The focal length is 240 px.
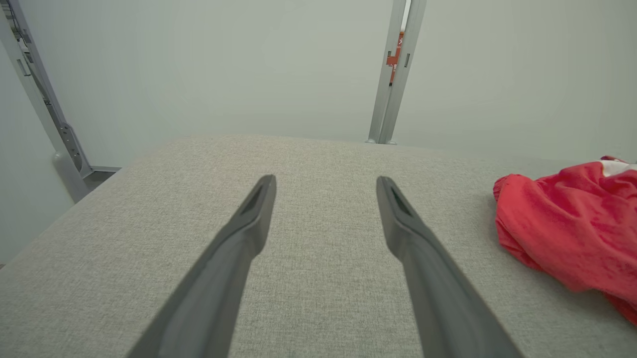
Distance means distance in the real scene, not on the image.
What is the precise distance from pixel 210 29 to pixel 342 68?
1.174 feet

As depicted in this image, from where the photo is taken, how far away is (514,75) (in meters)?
0.67

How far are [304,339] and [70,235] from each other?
0.847ft

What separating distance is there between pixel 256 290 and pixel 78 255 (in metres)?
0.17

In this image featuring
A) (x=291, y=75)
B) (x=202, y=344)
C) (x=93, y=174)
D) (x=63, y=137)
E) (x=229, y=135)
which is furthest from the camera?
(x=93, y=174)

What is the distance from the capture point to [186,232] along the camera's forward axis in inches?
9.50

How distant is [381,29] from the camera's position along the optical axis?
24.43 inches

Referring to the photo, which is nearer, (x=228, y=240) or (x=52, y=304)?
(x=228, y=240)

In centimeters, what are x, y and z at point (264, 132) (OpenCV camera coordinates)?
(-16.7, -12.4, 76.4)

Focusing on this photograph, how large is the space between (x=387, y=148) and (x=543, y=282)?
277 millimetres

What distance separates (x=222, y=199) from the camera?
0.932 ft

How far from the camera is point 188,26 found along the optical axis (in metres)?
0.61

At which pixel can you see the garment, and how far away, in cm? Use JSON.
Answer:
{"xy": [573, 238], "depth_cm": 19.5}

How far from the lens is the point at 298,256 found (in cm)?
22.5

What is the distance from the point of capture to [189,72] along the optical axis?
0.67 m

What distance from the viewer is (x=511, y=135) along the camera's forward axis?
0.77 m

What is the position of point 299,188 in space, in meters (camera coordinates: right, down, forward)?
(-0.023, 0.022, 0.308)

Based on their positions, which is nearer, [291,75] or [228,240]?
[228,240]
